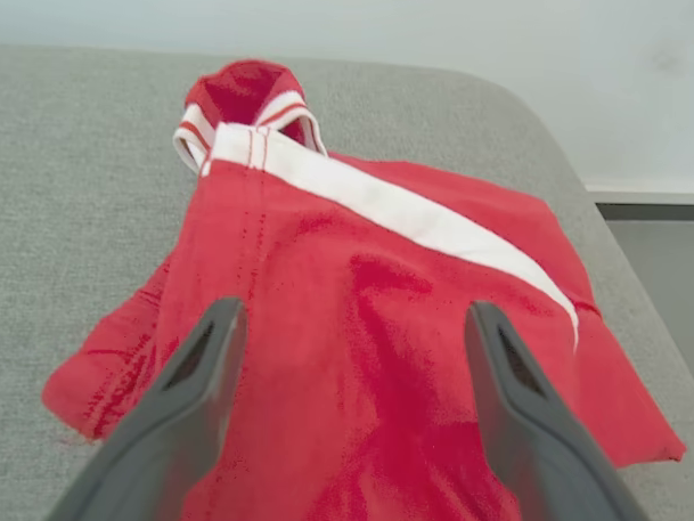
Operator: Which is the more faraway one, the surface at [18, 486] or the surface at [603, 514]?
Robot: The more distant is the surface at [18, 486].
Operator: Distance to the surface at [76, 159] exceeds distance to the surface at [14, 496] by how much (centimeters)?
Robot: Approximately 9.1 centimeters.
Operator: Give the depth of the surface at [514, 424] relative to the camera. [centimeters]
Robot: Approximately 8.1 centimeters.
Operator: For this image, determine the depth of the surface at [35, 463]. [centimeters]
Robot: I'd estimate 18.9 centimeters.
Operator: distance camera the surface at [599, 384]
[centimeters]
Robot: 21.6 centimeters, roughly.
